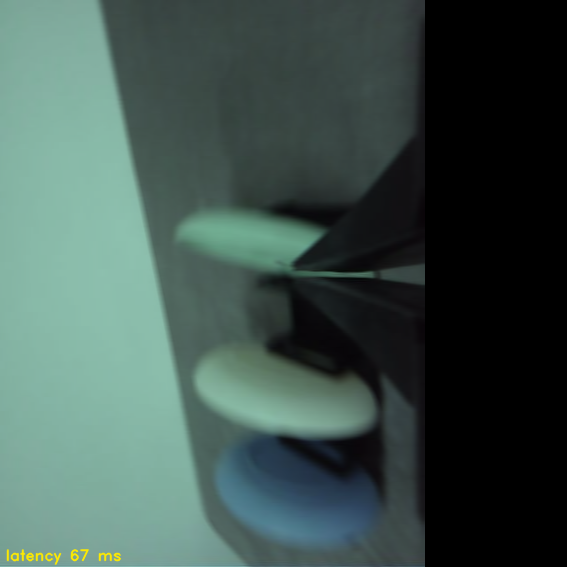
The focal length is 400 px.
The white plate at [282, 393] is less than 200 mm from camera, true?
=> No.
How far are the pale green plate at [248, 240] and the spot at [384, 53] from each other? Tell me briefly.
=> It comes to 207 mm.
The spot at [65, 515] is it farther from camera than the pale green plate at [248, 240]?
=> Yes.
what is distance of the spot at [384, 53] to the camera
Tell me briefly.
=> 347 mm or so.
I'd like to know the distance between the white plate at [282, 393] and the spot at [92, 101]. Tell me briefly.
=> Roughly 560 mm.
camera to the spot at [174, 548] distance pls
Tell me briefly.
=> That's 986 mm.
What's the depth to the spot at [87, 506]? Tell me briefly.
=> Approximately 811 mm.
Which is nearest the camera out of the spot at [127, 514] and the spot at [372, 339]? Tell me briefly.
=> The spot at [372, 339], it seems.
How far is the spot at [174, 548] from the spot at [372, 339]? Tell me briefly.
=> Roughly 1126 mm in a straight line.
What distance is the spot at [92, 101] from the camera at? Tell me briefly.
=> Close to 667 mm.
